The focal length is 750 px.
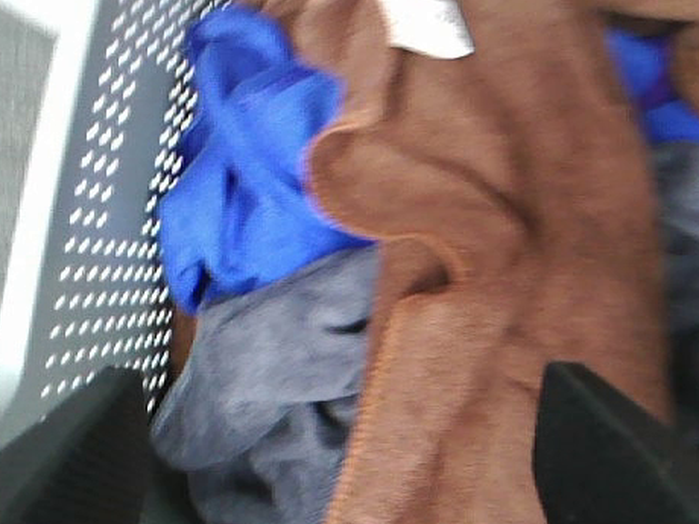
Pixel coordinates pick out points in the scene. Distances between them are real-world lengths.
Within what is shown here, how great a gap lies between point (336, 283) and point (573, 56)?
12.5 centimetres

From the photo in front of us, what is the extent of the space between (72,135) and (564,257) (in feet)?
0.590

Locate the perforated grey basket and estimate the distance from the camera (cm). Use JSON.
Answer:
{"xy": [105, 195], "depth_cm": 28.0}

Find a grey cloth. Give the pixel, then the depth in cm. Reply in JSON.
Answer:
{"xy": [274, 392], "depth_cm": 29.3}

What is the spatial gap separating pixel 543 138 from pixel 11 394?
209mm

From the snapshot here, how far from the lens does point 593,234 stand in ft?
0.914

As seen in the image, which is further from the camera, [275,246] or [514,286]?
[275,246]

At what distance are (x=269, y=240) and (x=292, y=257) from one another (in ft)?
0.039

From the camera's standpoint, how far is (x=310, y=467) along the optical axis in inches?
11.65

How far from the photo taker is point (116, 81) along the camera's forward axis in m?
0.272

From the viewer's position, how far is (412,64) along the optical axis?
0.917 feet

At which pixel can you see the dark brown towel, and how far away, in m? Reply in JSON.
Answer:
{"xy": [493, 240], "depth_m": 0.258}

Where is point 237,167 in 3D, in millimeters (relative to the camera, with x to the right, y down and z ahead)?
(-46, -39, 308)

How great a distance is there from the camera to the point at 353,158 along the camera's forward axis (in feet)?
0.885

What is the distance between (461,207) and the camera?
0.840 ft

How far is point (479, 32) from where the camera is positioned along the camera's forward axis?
29.8cm

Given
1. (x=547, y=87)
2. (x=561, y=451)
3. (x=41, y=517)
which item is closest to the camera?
(x=41, y=517)

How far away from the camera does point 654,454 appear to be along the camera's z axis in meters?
0.091

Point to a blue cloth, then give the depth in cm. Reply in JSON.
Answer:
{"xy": [245, 179], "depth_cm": 30.9}

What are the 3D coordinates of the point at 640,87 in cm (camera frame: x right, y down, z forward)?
(12.5, -7.5, 32.3)
